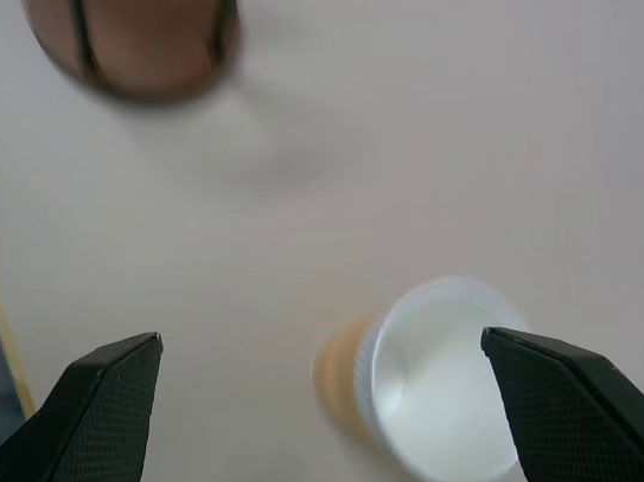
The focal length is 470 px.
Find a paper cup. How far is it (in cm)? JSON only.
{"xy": [405, 379], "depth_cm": 22.5}
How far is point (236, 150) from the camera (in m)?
0.234
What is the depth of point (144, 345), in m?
0.094
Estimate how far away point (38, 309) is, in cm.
20.3
